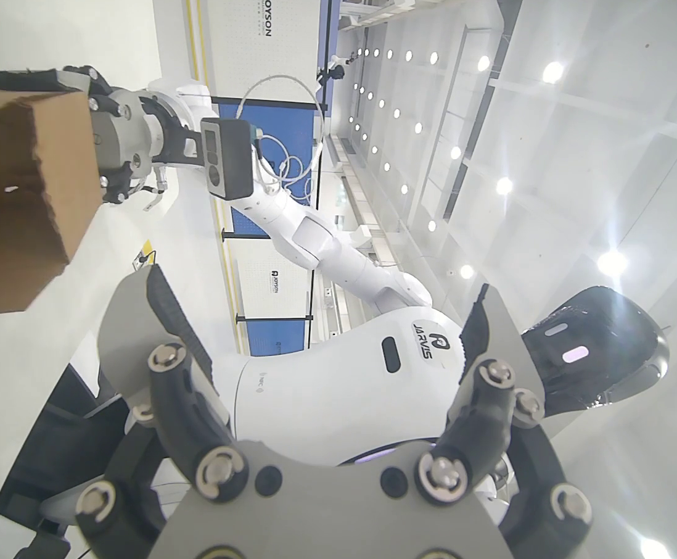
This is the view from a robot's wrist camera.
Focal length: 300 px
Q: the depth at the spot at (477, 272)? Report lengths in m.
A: 5.574 meters
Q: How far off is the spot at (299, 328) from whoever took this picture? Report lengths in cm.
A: 447.7 centimeters
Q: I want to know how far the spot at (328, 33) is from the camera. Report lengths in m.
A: 2.441 meters
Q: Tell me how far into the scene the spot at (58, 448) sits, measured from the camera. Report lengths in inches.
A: 23.3 inches
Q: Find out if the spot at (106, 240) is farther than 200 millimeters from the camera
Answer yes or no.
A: Yes
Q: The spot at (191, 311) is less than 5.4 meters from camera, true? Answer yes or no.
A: Yes
